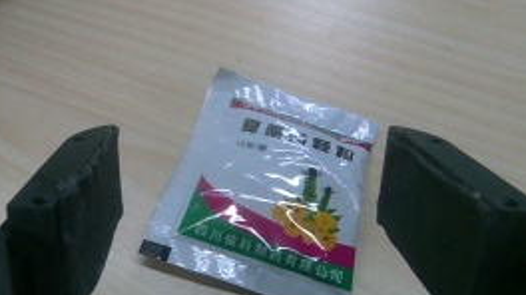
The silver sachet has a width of 67 mm.
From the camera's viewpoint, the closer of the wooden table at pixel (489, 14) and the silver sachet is the silver sachet.
